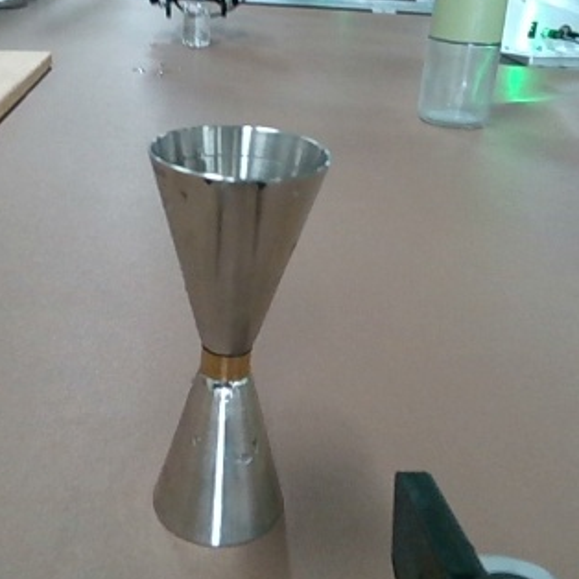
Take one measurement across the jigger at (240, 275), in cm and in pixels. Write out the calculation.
True size ~ 12.3 cm
Edge pixels: (240, 126), (240, 543)
Size in pixels = 543 - 126 = 417 px
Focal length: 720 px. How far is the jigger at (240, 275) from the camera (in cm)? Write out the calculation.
Distance = focal length * true size / size in pixels = 720 * 12.3 / 417 = 21.2 cm
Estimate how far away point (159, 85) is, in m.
0.835
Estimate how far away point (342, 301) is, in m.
0.358
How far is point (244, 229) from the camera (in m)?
0.174
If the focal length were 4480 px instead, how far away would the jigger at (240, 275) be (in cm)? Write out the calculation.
Distance = focal length * true size / size in pixels = 4480 * 12.3 / 417 = 132.1 cm
